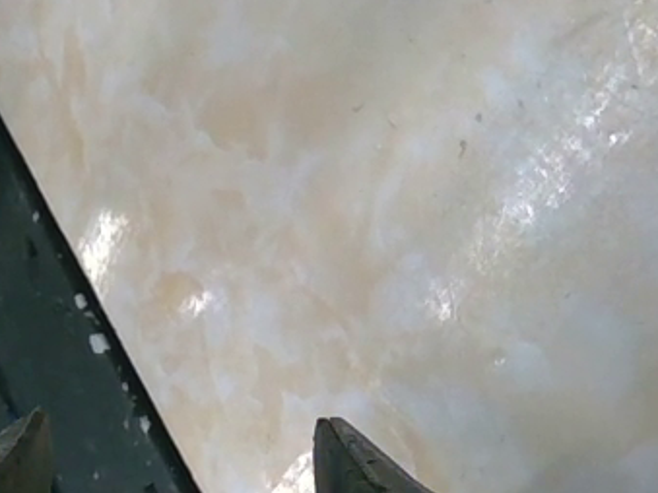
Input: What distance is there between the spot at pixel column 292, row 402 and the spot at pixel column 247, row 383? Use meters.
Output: Approx. 0.017 metres.
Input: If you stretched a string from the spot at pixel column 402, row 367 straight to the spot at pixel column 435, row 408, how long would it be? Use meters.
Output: Approx. 0.012 metres.
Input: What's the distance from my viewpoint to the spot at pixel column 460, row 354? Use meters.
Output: Approx. 0.175 metres.
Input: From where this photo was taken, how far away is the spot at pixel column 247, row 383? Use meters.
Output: Approx. 0.218 metres.
